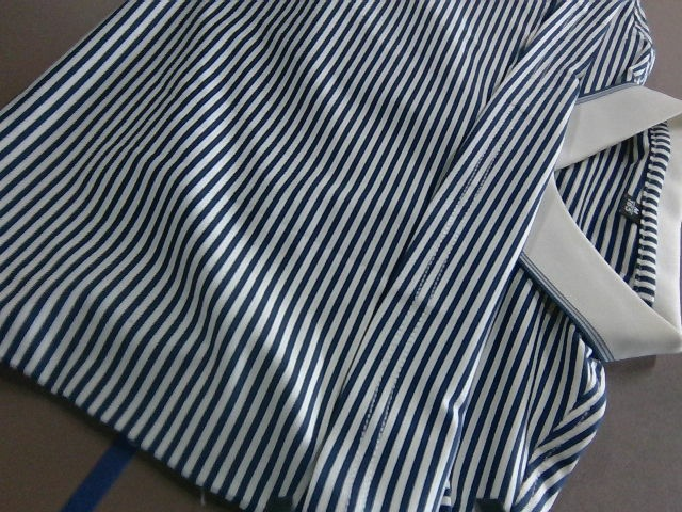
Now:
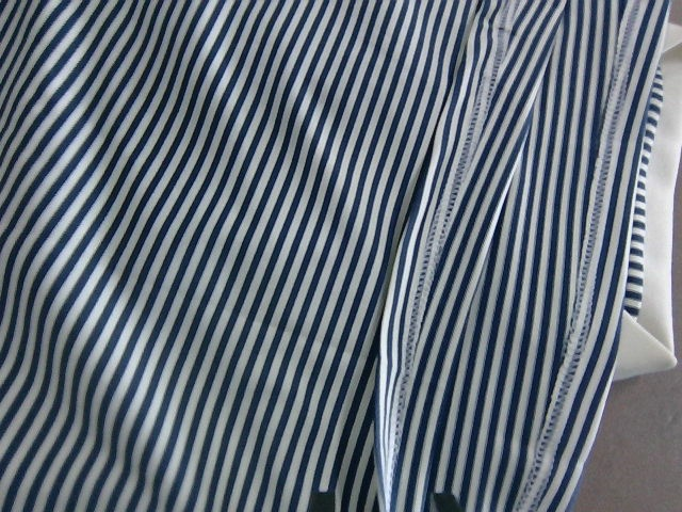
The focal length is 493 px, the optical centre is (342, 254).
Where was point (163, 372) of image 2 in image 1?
[267, 276]
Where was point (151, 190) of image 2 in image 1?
[268, 152]
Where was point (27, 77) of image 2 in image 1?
[187, 65]
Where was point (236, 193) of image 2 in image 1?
[330, 163]
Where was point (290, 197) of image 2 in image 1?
[370, 172]
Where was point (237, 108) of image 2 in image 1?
[335, 106]
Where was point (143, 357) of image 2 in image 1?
[253, 262]
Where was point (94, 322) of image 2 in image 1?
[220, 231]
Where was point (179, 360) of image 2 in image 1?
[279, 270]
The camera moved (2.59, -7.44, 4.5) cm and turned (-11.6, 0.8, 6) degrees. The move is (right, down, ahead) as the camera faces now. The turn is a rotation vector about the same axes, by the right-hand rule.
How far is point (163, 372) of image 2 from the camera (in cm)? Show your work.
Same point in image 1: (267, 276)
Lens distortion: small
Corrected for the turn = (267, 276) rotated by (11.6, -0.8, -6) degrees = (257, 184)
Parallax in y = 184 - 372 = -188 px
Pixels from centre = 184 - 254 = -70 px
Depth = (focal length * move down - pixels from centre * move ahead) / parallax = (493 * (-7.44) - (-70) * 4.5) / (-188) = (-3667.92 - (-315)) / (-188) = -3352.92 / (-188) = 17.8 cm
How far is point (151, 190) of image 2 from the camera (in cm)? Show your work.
Same point in image 1: (268, 152)
Lens distortion: small
Corrected for the turn = (268, 152) rotated by (11.6, -0.8, -6) degrees = (240, 51)
Parallax in y = 51 - 190 = -139 px
Pixels from centre = 51 - 254 = -203 px
Depth = (focal length * move down - pixels from centre * move ahead) / parallax = (493 * (-7.44) - (-203) * 4.5) / (-139) = (-3667.92 - (-913.5)) / (-139) = -2754.42 / (-139) = 19.8 cm
